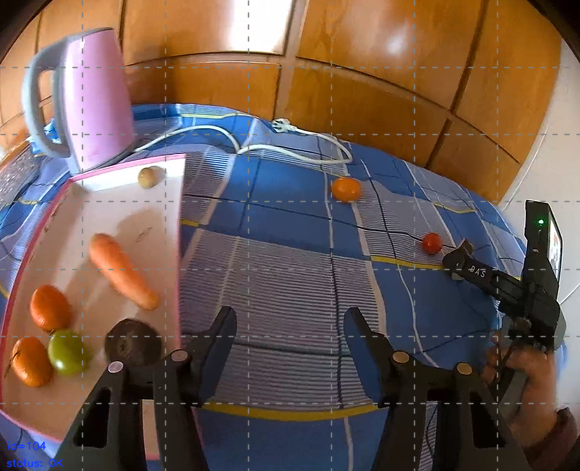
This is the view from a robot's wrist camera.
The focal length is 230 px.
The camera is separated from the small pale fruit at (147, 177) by 9.2 inches.
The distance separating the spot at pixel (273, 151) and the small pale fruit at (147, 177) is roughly 7.1 inches.
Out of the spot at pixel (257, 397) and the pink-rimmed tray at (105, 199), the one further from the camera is the pink-rimmed tray at (105, 199).
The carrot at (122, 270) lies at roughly 5.4 inches from the camera.
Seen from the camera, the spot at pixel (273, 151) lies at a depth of 12.7 inches.
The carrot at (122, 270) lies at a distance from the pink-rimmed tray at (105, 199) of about 6.0 inches.
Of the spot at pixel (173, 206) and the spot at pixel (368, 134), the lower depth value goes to the spot at pixel (173, 206).
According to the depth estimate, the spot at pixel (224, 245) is 8.2 inches from the camera.
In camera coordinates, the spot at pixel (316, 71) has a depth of 14.4 inches.
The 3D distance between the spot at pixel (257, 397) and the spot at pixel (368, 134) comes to 20.2 inches.
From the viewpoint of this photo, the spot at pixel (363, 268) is 8.8 inches away.
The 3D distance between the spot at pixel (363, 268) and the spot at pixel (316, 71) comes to 15.2 inches.
